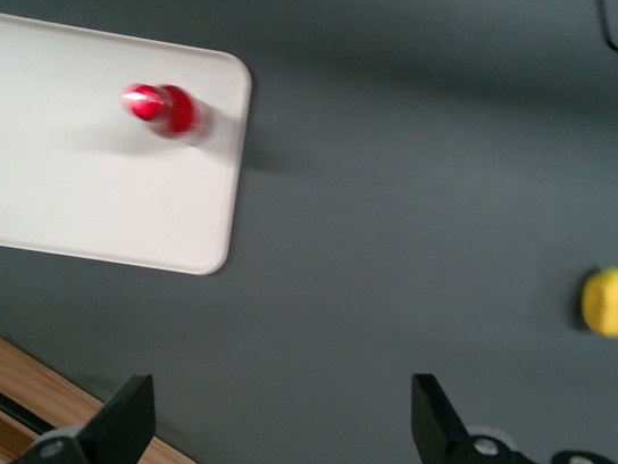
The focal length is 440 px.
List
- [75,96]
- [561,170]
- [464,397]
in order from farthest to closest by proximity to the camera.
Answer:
[464,397] → [561,170] → [75,96]

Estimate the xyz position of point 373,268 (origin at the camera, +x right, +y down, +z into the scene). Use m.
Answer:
(0.082, 0.047, 0.565)

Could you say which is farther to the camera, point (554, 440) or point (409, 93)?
point (554, 440)

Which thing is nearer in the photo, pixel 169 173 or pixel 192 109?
pixel 192 109

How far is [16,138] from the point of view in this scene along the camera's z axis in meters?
0.518

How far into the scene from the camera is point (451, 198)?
55.8 cm

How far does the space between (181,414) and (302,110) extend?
425mm

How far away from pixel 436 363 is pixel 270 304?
0.778 feet

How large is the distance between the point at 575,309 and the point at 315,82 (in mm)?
458

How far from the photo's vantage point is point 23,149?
1.705 ft

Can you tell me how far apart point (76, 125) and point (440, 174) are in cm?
44.9

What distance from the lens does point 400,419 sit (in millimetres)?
596

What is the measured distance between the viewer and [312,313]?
569 millimetres

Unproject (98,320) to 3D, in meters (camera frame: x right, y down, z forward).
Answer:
(-0.269, 0.113, 0.554)

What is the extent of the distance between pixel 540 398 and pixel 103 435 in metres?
0.646

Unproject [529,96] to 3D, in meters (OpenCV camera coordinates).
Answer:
(0.276, -0.170, 0.546)

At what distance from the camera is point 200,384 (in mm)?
574

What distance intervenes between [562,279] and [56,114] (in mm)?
675

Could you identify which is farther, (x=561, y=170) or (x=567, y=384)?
(x=567, y=384)

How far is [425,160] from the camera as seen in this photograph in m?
0.550

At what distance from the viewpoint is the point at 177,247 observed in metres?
0.546

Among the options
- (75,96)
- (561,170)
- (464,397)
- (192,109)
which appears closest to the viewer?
(192,109)

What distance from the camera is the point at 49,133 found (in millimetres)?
519
